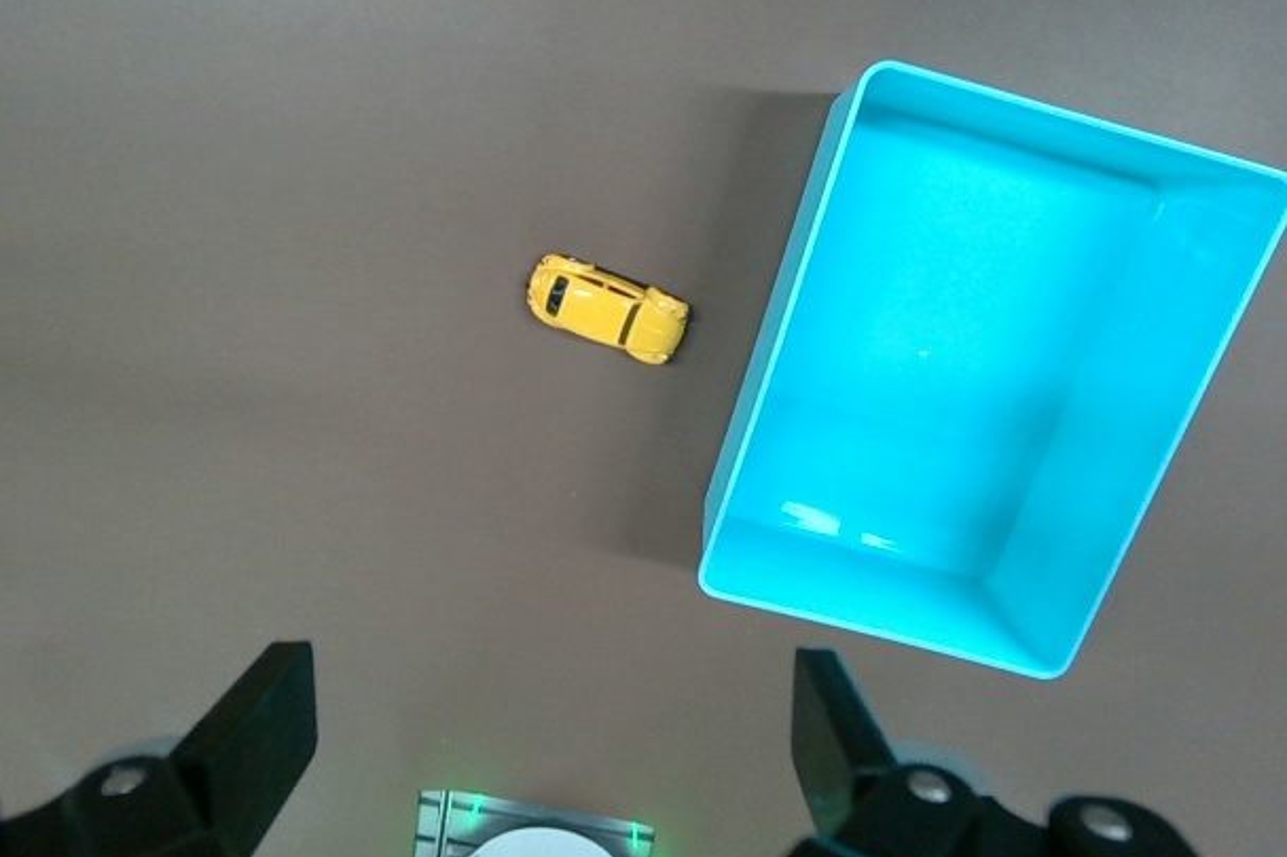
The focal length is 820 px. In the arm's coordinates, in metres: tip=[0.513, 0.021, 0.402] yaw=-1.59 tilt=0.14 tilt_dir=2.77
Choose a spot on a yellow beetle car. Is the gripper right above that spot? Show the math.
Yellow beetle car: pixel (578, 299)
Spot straight below the gripper: (619, 316)
Offset right in the image ≈ -0.026 m
Offset up in the image ≈ 0.011 m
Image right, in the arm's axes = (cos(yaw), sin(yaw)) = (cos(-1.59), sin(-1.59)) = (-0.019, -1.000)
Image up, in the arm's axes = (-sin(yaw), cos(yaw)) = (1.000, -0.019)
Move = offset right × image right + offset up × image up = -0.026 × (-0.019, -1.000) + 0.011 × (1.000, -0.019) = (0.011, 0.026) m
Goal = tip + move = (0.513, 0.021) + (0.011, 0.026) = (0.524, 0.047) m
Distance to move = √(0.011² + 0.026²) = 0.028 m
Lined up (within 0.02 m)? 0.028 ≥ 0.02, so no
